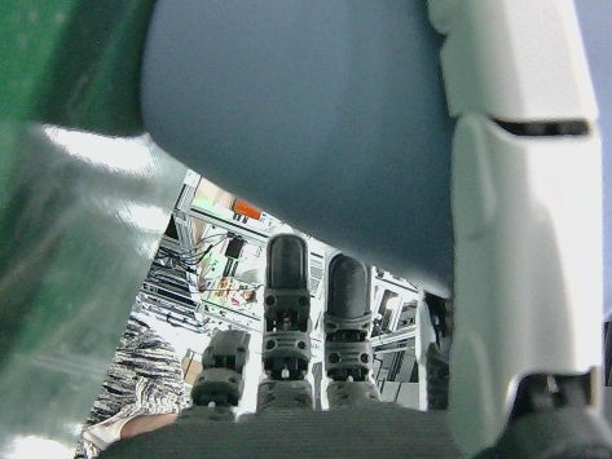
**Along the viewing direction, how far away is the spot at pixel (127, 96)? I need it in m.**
0.115 meters

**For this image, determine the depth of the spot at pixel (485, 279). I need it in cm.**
7.5 centimeters

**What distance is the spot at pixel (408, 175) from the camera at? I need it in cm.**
10.3 centimeters

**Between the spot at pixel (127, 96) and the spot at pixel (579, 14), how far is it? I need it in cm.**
7.9 centimeters

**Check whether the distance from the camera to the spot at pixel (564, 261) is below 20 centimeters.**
Yes

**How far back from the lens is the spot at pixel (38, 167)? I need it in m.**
0.086 meters

